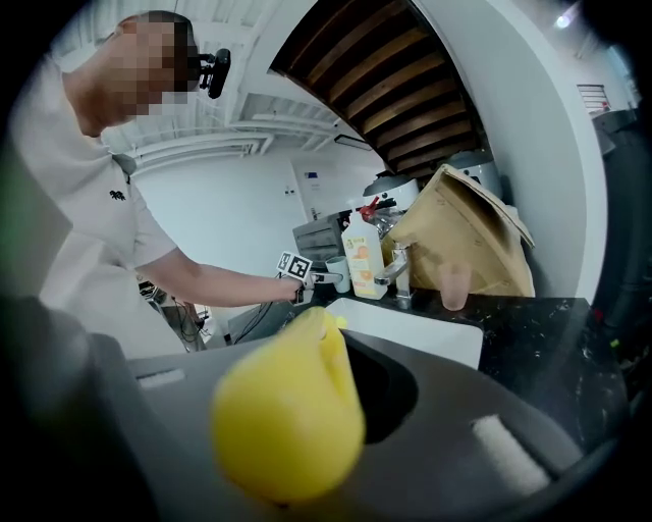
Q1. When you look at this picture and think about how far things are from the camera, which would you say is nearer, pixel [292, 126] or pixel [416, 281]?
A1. Pixel [416, 281].

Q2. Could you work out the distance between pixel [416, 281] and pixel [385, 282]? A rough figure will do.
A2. ~0.2 meters.

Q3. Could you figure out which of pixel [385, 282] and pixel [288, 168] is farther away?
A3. Pixel [288, 168].

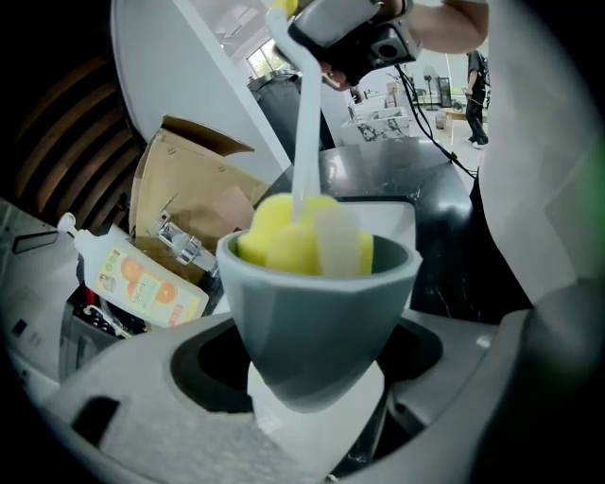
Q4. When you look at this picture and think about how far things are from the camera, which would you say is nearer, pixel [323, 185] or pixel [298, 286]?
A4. Pixel [298, 286].

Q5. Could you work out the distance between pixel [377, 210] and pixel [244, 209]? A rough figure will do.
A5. ~0.3 meters.

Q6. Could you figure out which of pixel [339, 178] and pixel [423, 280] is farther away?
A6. Pixel [339, 178].

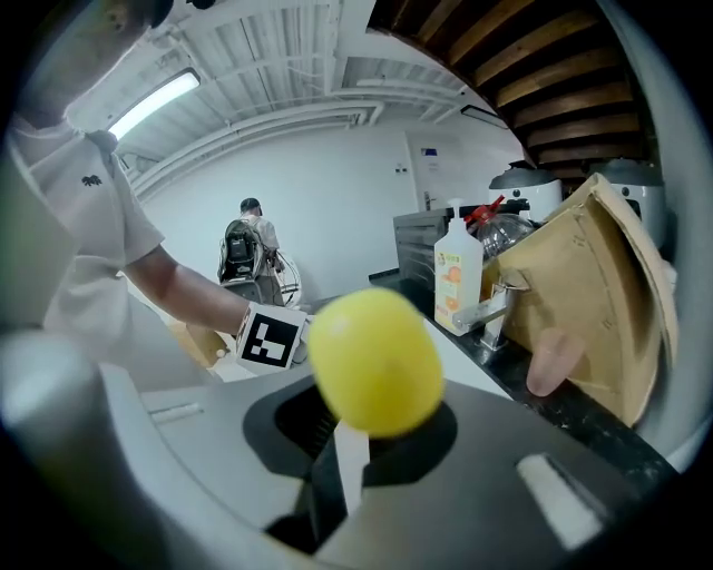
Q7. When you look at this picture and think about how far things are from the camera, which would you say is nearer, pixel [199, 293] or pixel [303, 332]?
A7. Pixel [303, 332].

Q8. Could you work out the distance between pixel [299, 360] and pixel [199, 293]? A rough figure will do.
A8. ~0.2 meters.

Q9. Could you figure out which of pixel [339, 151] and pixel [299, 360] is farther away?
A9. Pixel [339, 151].

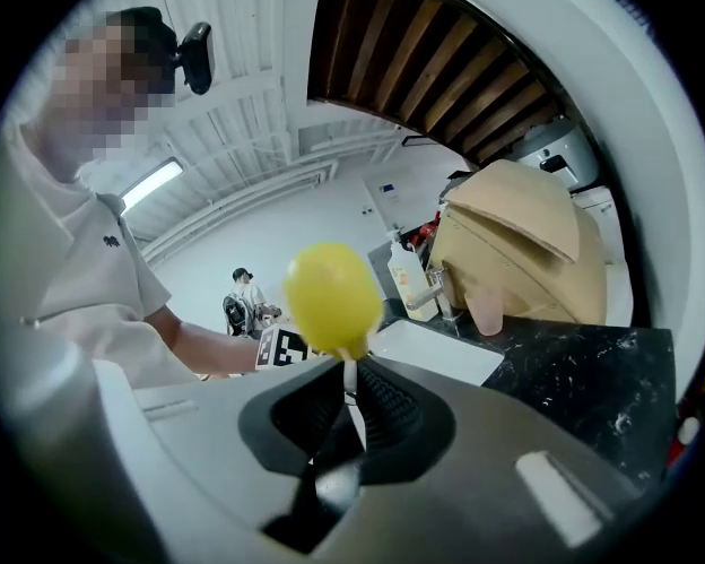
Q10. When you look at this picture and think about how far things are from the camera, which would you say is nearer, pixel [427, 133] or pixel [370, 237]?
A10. Pixel [427, 133].

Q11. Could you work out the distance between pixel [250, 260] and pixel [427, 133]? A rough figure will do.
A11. ~2.7 meters.

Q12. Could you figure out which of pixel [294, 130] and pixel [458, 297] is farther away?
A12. Pixel [294, 130].

